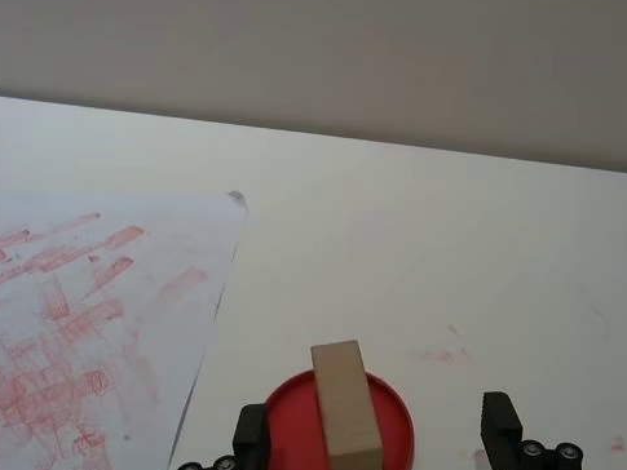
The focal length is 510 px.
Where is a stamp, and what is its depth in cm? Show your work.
Location: (347, 416)
Opposite edges: (322, 420), (374, 411)
Span in the image = √((374 − 322)² + (420 − 411)²) = 53 px
Real span ≈ 1.8 cm
Depth = focal length × real span / span in the image = 510 × 1.8 / 53 = 17.3 cm
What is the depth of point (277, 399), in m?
0.212
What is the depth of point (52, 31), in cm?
38.2
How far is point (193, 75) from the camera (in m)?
0.384
